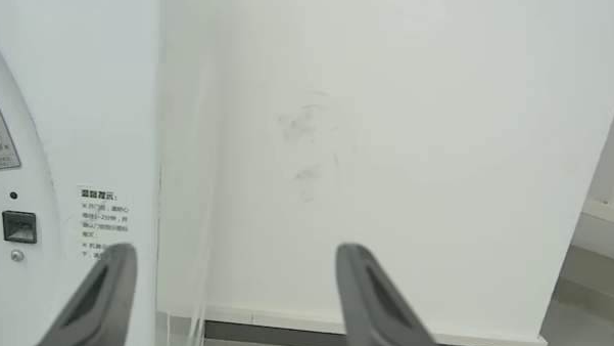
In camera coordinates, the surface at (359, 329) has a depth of 9.4 centimeters.
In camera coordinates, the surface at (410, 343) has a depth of 8.4 centimeters.
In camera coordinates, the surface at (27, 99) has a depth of 28.0 centimeters.
